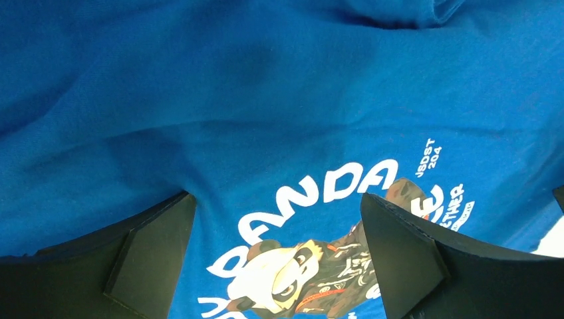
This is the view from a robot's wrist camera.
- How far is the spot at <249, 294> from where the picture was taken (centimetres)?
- 21.7cm
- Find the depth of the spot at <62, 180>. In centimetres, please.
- 11.9cm
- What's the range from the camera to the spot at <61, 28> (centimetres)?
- 9.4cm
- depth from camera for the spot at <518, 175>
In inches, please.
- 10.2in
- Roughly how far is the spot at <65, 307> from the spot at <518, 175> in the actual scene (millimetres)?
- 330mm
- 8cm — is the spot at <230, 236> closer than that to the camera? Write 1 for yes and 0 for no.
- 0
